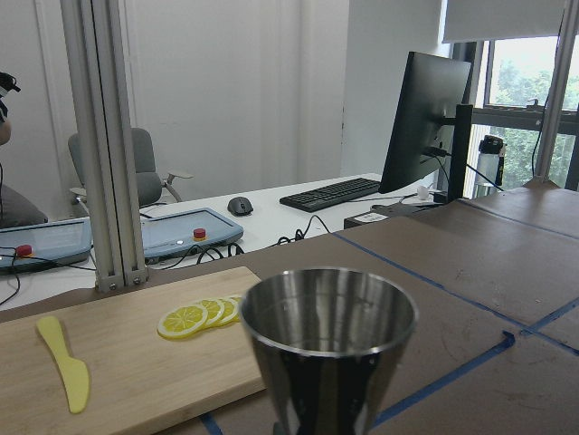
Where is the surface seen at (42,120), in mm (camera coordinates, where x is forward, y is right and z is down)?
(2136, -1263, -508)

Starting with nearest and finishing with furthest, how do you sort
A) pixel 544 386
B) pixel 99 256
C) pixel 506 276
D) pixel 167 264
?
pixel 544 386, pixel 99 256, pixel 506 276, pixel 167 264

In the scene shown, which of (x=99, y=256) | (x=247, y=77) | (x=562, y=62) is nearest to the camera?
(x=99, y=256)

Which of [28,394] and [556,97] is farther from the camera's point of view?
[556,97]

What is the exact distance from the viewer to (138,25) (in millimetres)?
2277

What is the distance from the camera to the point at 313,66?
2.466 metres

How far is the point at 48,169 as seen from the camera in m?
2.213

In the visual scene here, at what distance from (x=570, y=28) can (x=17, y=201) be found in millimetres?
1606

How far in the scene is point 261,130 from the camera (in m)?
2.895

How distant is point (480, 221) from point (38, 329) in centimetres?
84.3

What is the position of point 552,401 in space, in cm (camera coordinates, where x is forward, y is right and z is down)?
(41.0, 25.7, 17.8)

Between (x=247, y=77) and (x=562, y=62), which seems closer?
(x=562, y=62)

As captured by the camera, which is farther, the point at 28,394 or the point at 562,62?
the point at 562,62

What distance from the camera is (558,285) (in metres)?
0.646

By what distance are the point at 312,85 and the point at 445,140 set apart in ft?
4.656

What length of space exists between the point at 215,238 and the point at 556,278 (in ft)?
2.260

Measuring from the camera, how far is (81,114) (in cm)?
51.7

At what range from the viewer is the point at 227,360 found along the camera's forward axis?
0.435m

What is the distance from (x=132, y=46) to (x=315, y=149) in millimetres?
1171

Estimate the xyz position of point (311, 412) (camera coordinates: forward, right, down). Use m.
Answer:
(0.205, 0.011, 0.094)

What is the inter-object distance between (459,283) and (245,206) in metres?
0.750

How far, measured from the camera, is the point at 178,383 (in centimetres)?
40.2

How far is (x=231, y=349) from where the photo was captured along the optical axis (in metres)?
0.453
